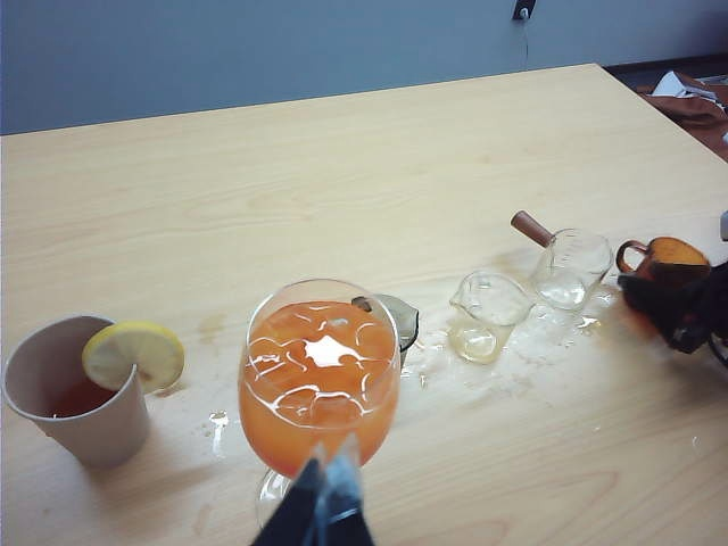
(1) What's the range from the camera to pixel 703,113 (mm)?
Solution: 2274 mm
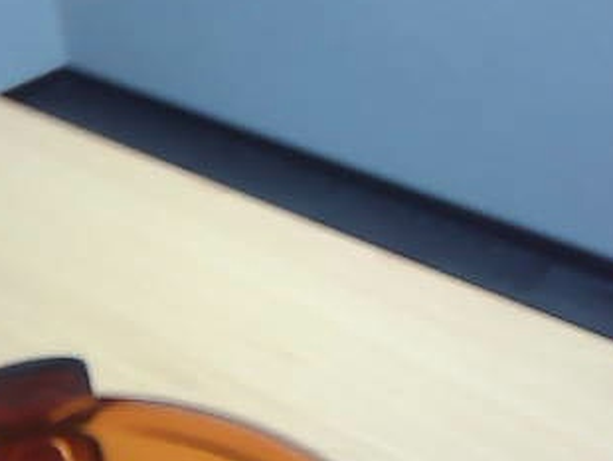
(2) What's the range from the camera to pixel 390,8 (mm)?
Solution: 1844 mm
